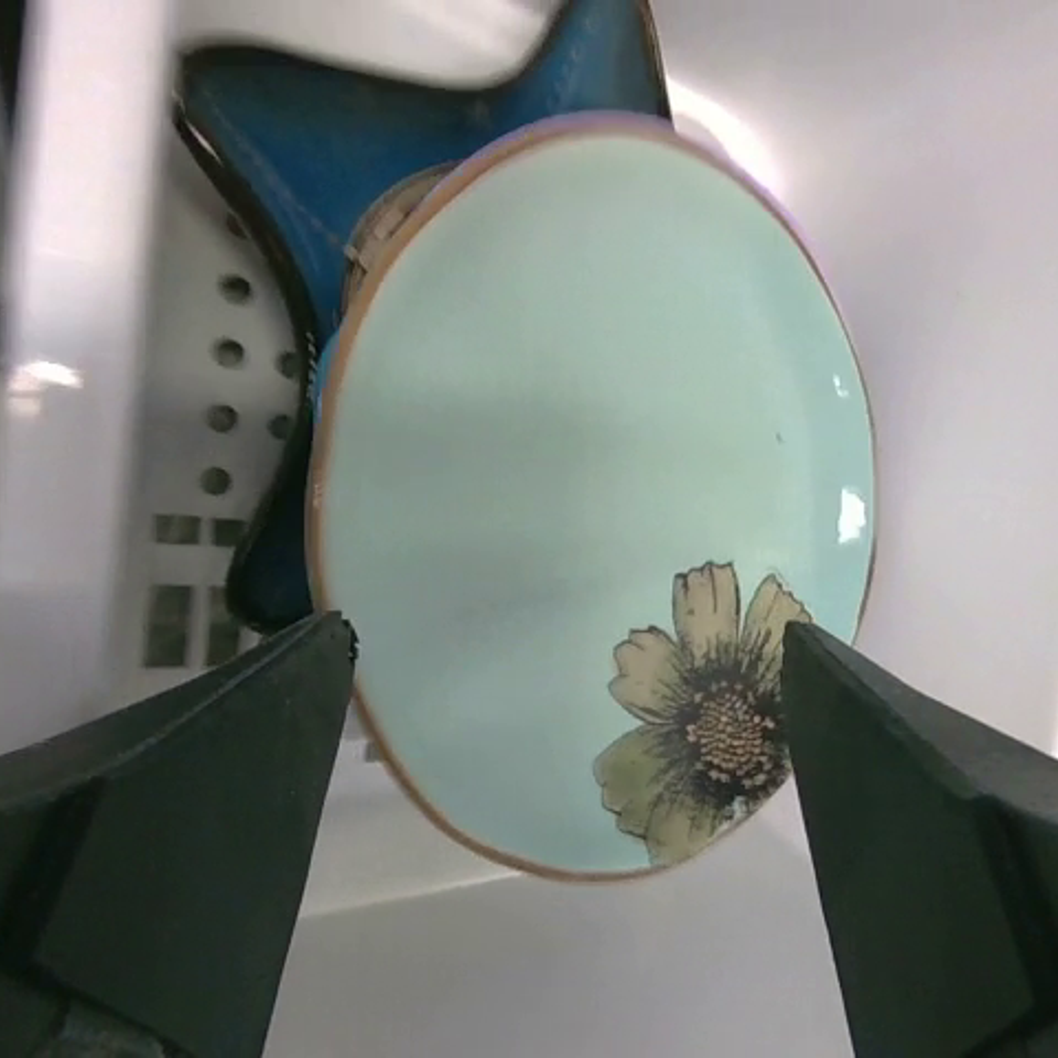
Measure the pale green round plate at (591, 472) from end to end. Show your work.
Real span ≈ 19.3 cm
Edges: (579, 878), (604, 116)
Span in pixels = √((604 − 579)² + (878 − 116)²) = 762 px
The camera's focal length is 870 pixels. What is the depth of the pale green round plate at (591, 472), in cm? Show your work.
Depth = focal length × real span / span in pixels = 870 × 19.3 / 762 = 22.0 cm
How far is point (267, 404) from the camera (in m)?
0.259
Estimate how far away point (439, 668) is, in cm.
20.5
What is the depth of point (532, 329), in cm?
21.2
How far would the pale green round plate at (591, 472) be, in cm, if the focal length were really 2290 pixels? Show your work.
Depth = focal length × real span / span in pixels = 2290 × 19.3 / 762 = 58.0 cm
